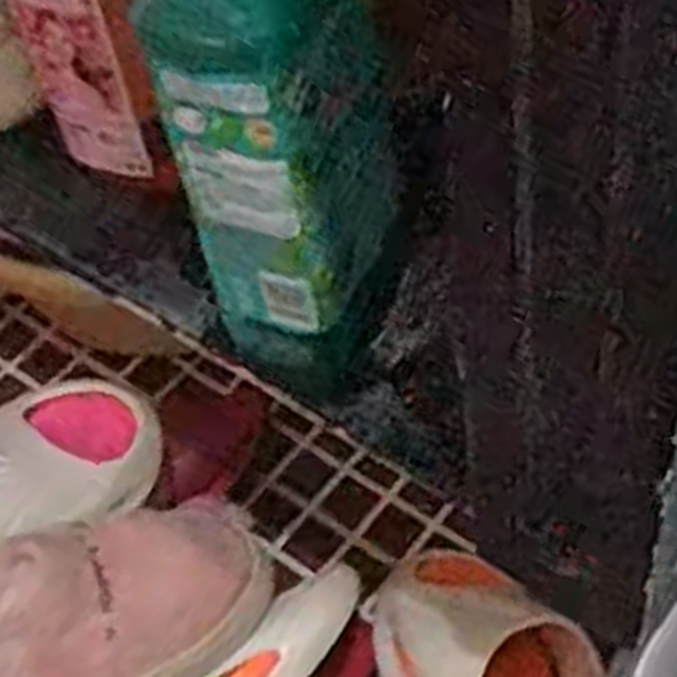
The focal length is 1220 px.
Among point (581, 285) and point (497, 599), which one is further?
point (497, 599)

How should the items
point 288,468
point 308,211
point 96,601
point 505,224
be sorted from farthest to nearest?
point 288,468
point 96,601
point 505,224
point 308,211

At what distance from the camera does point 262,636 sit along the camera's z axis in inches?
27.66

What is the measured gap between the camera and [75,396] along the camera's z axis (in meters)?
0.777

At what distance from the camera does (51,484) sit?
27.85 inches

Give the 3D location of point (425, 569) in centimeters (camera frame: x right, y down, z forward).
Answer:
(6.2, 16.2, 85.6)

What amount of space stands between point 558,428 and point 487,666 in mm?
181

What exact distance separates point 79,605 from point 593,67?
1.341 ft

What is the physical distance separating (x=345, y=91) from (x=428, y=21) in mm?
47

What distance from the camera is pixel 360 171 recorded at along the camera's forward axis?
1.659 feet

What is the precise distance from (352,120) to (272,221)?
0.169ft

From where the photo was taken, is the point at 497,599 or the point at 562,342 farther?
the point at 497,599

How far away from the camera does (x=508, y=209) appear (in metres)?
0.561

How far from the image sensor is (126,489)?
75.3cm

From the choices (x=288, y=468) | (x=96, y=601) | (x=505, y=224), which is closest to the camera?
(x=505, y=224)

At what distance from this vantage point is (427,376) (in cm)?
57.5

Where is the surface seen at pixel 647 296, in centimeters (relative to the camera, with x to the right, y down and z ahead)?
(15.6, -2.1, 60.6)

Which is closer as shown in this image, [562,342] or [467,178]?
[467,178]

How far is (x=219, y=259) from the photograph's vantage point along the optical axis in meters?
0.535

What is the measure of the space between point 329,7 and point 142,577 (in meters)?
0.384

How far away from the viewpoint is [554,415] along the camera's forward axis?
0.609 meters

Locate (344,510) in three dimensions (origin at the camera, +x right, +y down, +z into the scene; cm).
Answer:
(0.5, 13.9, 99.3)

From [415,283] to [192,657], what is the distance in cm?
27.0
